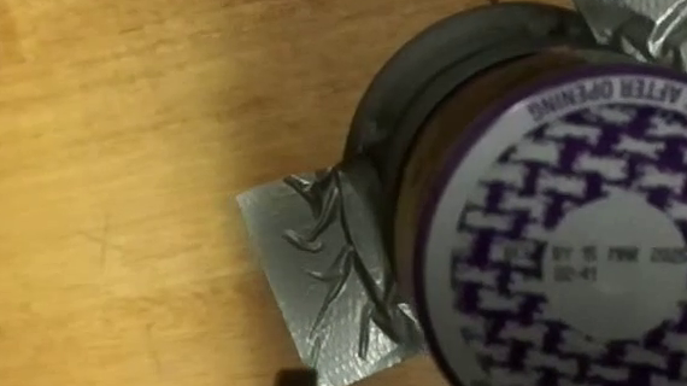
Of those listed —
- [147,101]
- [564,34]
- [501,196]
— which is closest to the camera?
[501,196]

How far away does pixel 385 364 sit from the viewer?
27.6cm

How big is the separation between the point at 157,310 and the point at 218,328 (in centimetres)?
2.0

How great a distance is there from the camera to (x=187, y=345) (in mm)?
282

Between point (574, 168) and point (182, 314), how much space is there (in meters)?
0.18

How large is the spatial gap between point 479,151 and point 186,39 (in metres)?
0.16

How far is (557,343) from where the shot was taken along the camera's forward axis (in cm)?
13.1

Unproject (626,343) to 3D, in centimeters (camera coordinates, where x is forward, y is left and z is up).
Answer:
(13.0, -4.3, -2.3)

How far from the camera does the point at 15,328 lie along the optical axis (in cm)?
28.6

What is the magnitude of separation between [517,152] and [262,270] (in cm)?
16.1

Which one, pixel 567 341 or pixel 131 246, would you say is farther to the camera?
pixel 131 246

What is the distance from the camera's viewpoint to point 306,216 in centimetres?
27.3

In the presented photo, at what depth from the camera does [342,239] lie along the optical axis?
27.2cm

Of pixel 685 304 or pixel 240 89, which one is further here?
pixel 240 89

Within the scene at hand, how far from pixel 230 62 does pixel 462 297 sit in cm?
15.8

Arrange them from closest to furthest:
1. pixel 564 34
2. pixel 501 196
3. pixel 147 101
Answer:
pixel 501 196 < pixel 564 34 < pixel 147 101

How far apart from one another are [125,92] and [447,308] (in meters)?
0.17

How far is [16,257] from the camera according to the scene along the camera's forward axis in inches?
11.13

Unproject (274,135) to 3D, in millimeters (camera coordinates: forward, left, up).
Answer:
(272, 21, 17)

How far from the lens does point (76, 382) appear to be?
0.939 ft

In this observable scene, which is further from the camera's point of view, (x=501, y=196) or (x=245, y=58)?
(x=245, y=58)

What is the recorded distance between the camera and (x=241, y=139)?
0.27m

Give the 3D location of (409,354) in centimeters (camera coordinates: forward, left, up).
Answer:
(27.5, -2.1, -5.1)
